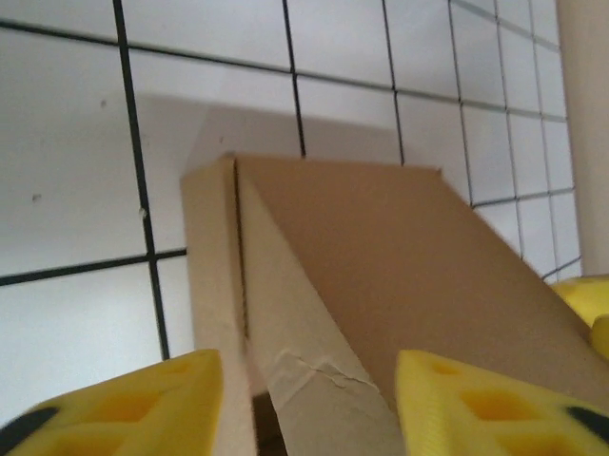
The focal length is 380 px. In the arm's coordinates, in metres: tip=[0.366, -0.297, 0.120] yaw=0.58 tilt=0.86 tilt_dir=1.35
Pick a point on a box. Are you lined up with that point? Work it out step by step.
Box: at (337, 266)
Spot straight below the gripper: (159, 319)
Error right in the image ≈ 0.034 m
Error up in the image ≈ 0.026 m
Image right, in the arm's axes = (cos(yaw), sin(yaw)) = (cos(0.58), sin(0.58)) = (0.836, 0.548)
Image up, in the arm's axes = (-sin(yaw), cos(yaw)) = (-0.548, 0.836)
Move = error right · image right + error up · image up = 0.034 · (0.836, 0.548) + 0.026 · (-0.548, 0.836) = (0.014, 0.040) m
New position = tip + move = (0.366, -0.297) + (0.014, 0.040) = (0.380, -0.257) m
Length of the move = √(0.014² + 0.040²) = 0.042 m
Lined up (within 0.02 m)? 0.042 ≥ 0.02, so no
